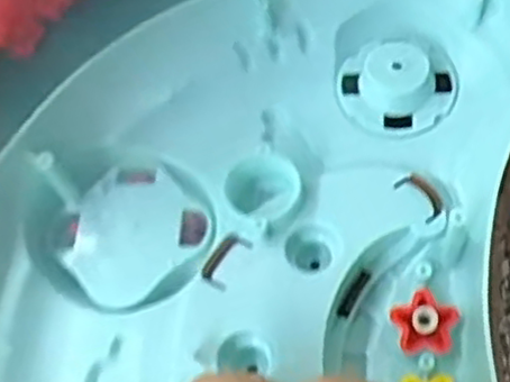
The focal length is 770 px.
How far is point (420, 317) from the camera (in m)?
0.299
